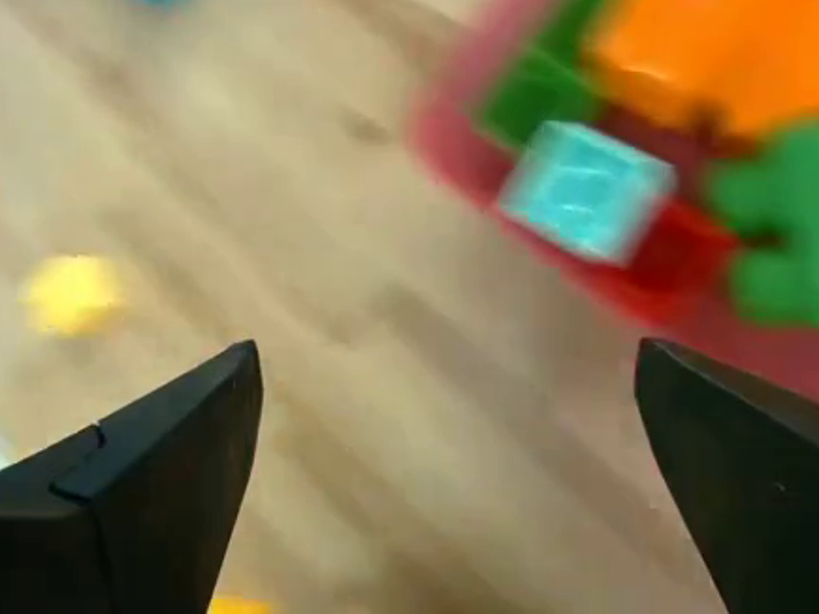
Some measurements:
Q1. If the wrist camera were remounted upside down, on which side of the green block seen at column 787, row 196 would the gripper show up in its photos, left or right? Format: JSON
A1. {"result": "right"}

Q2. Should a rope on the green block seen at column 787, row 196 be pulled rightwards to centre it in the frame? Format: JSON
A2. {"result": "no"}

